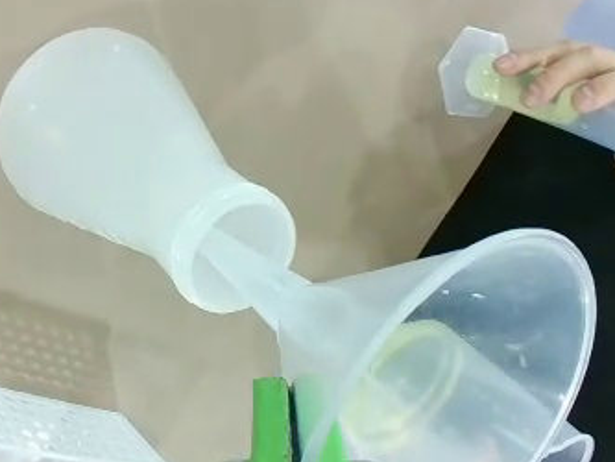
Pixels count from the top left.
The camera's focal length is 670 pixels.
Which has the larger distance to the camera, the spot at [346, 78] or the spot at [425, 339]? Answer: the spot at [346, 78]
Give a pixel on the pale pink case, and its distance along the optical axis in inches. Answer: This image doesn't seem to have a pale pink case in it.
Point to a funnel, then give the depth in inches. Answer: [471, 357], 7 inches
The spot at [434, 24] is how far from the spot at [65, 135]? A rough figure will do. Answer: 12 inches
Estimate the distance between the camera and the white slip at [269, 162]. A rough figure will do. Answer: I don't see any white slip in this image.
